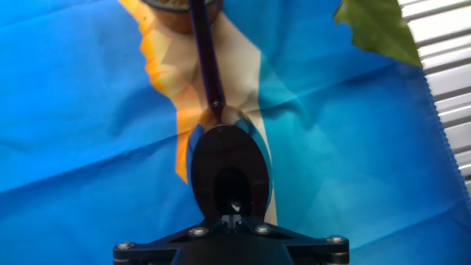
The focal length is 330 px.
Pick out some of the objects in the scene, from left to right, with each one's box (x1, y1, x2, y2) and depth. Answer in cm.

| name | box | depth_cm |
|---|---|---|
| blue cloth | [0, 0, 471, 265] | 46.1 |
| brown plant pot | [143, 0, 224, 34] | 39.5 |
| green leaf | [334, 0, 423, 68] | 40.8 |

